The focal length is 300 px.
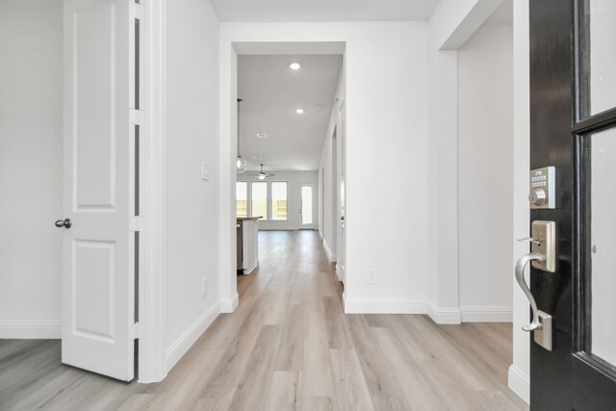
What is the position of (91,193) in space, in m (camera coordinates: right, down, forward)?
(-1.22, -0.07, 1.68)

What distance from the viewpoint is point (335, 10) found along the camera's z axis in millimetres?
2545

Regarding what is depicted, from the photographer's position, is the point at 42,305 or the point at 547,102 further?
the point at 42,305

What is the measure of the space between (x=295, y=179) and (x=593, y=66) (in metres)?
12.7

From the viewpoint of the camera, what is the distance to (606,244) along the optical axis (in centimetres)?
53

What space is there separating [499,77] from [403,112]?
2.66 feet

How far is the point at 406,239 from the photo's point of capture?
2.69 meters

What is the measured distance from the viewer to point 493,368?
176 cm

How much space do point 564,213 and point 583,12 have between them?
0.38m

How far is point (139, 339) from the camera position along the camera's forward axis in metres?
1.62

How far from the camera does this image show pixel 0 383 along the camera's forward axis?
161 cm

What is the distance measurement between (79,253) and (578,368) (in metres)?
2.17

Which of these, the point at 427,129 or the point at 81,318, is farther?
the point at 427,129

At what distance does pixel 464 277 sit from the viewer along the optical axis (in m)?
2.52

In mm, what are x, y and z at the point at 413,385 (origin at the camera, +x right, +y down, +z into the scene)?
(565, 966, 1596)

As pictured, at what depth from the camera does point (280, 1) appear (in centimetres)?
244

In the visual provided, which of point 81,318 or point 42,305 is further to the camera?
point 42,305

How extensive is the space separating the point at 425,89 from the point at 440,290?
1769 millimetres

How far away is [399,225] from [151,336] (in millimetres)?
2062

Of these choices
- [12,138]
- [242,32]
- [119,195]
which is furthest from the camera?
[242,32]

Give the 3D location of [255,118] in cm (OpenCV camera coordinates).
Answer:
(-99, -164, 564)

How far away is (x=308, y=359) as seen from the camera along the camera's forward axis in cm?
186

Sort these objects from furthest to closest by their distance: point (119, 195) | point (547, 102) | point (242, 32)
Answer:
point (242, 32)
point (119, 195)
point (547, 102)
